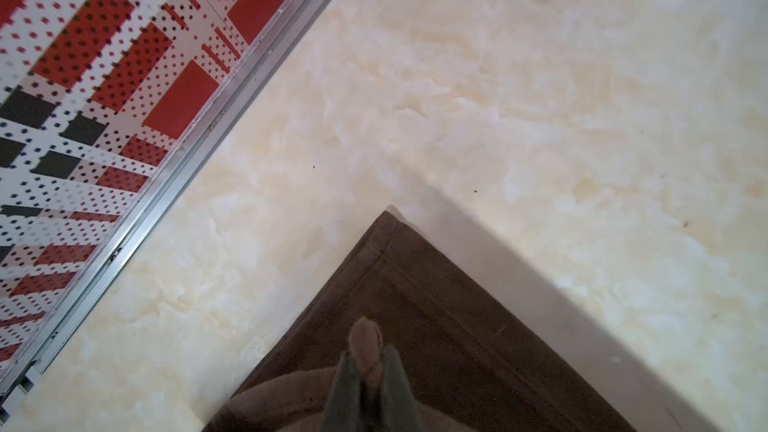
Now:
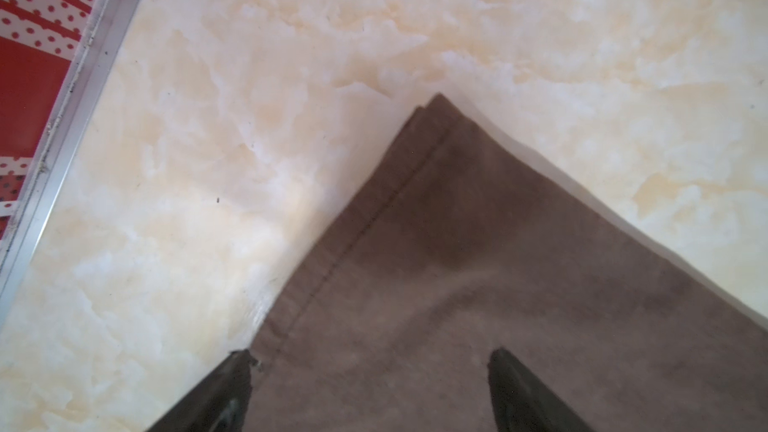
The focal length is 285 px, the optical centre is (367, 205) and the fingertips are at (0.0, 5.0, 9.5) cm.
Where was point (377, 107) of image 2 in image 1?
[418, 123]
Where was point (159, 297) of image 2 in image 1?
[263, 225]
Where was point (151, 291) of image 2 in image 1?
[258, 220]
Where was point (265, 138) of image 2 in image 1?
[349, 134]
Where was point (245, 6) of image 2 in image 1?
[349, 62]
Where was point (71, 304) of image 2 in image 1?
[202, 225]
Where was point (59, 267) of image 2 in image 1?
[201, 199]
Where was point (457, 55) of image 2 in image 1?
[467, 100]
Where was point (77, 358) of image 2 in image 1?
[195, 263]
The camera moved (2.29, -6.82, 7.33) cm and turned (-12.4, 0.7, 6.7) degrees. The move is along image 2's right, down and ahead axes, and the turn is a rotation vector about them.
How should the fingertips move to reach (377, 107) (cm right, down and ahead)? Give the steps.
Same point in image 1: (418, 123)
Lens distortion: small
Without the rotation = (418, 123) rotated by (12.4, -0.7, -6.7) degrees = (404, 45)
Disparity in y = 45 - 107 = -62 px
Pixels from centre = 45 - 205 = -160 px
Depth = (focal length · move down - pixels from centre · move ahead) / disparity = (285 · (-6.82) - (-160) · 7.33) / (-62) = (-1943.7 - (-1172.8)) / (-62) = -770.9 / (-62) = 12.4 cm
Right of the camera ≈ 0.4 cm
Down from the camera ≈ -4.0 cm
From the fingertips = (right, down, depth) - fingertips = (0.4, -4.0, 12.4) - (0.0, 5.0, 9.5) = (0.4, -9.0, 2.9) cm
Is that point where the fingertips would close? no
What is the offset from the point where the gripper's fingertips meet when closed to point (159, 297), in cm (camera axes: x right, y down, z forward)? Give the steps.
Same point in image 1: (263, 225)
Lens distortion: small
Without the rotation = (263, 225) rotated by (12.4, -0.7, -6.7) degrees = (258, 175)
Disparity in y = 175 - 297 = -122 px
Pixels from centre = 175 - 205 = -30 px
Depth = (focal length · move down - pixels from centre · move ahead) / disparity = (285 · (-6.82) - (-30) · 7.33) / (-122) = (-1943.7 - (-219.9)) / (-122) = -1723.8 / (-122) = 14.1 cm
Right of the camera ≈ -10.3 cm
Down from the camera ≈ 4.3 cm
From the fingertips = (right, down, depth) - fingertips = (-10.3, 4.3, 14.1) - (0.0, 5.0, 9.5) = (-10.3, -0.7, 4.6) cm
Is that point where the fingertips would close? no
